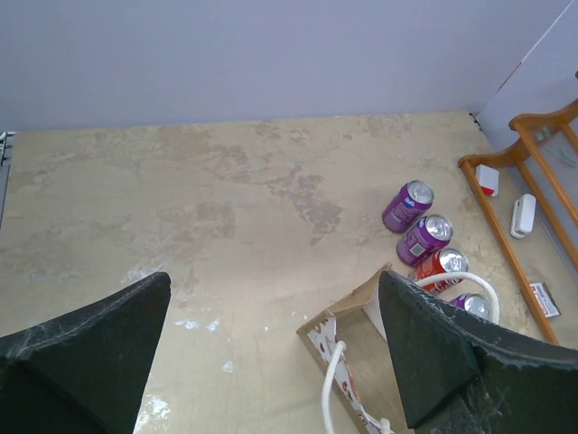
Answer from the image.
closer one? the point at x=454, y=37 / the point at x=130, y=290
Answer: the point at x=130, y=290
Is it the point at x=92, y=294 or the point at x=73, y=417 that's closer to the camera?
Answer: the point at x=73, y=417
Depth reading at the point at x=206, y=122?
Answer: 800 millimetres
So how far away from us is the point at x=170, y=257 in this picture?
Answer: 623 millimetres
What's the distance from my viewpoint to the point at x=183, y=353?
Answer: 551 millimetres
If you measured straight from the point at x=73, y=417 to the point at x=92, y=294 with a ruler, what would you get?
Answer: 555 millimetres
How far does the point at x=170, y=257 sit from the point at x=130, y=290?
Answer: 533 millimetres
